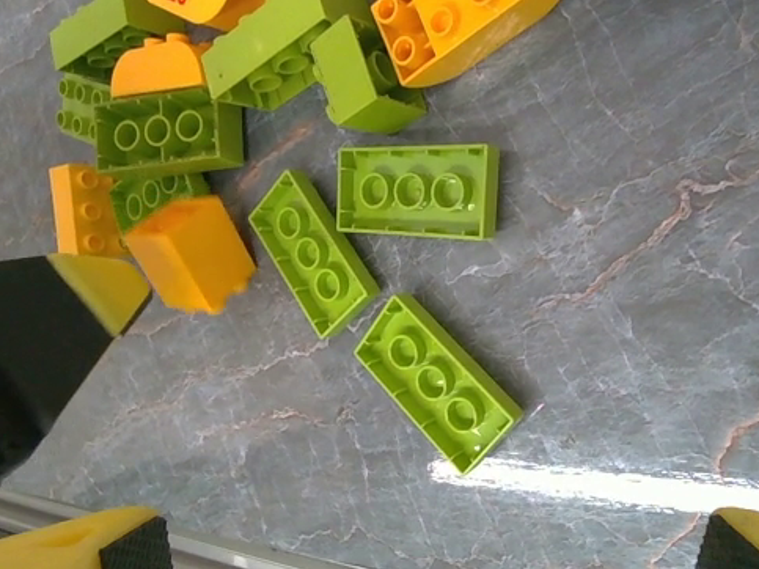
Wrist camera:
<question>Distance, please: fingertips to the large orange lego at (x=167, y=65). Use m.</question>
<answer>0.238</answer>
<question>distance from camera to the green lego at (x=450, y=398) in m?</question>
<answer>0.226</answer>
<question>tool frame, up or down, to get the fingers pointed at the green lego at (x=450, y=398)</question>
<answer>down</answer>
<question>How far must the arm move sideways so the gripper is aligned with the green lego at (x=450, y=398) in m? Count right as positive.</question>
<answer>0.007</answer>
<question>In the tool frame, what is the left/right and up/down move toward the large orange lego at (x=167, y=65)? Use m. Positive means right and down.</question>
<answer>[-0.111, -0.050]</answer>
